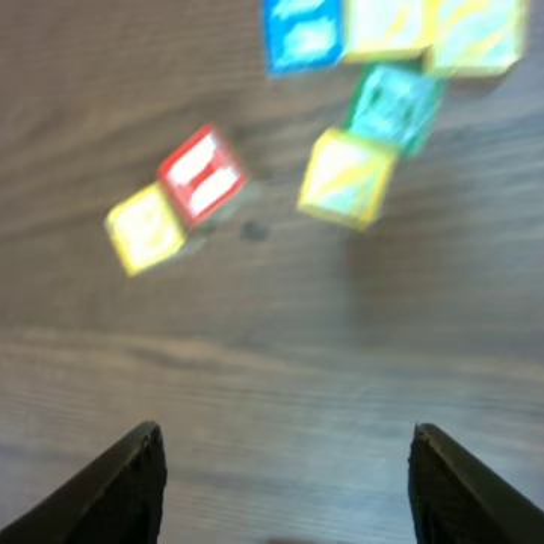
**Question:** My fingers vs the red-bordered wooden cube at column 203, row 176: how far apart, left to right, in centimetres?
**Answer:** From here, 3.5 cm left.

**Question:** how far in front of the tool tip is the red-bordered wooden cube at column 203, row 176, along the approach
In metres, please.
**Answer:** About 0.130 m.

